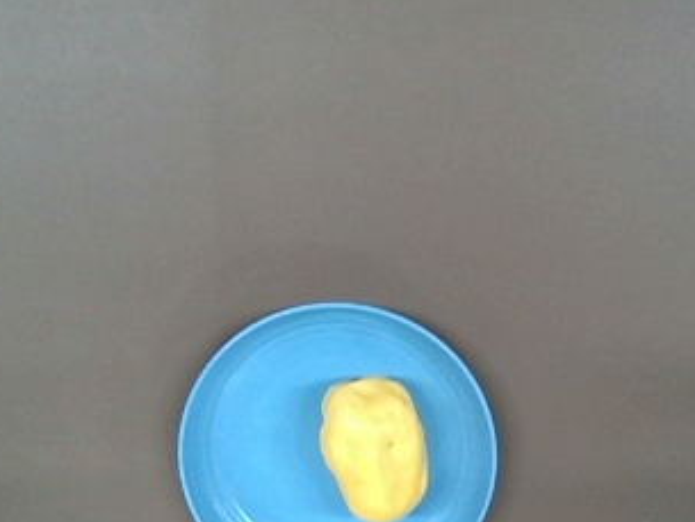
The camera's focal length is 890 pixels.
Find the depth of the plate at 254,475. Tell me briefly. Around 55.6 centimetres.
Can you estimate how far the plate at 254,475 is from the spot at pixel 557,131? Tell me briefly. 28.3 centimetres
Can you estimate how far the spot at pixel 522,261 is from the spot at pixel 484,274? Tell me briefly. The distance is about 2.5 centimetres.
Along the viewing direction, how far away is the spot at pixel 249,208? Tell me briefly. Looks like 54.6 centimetres.
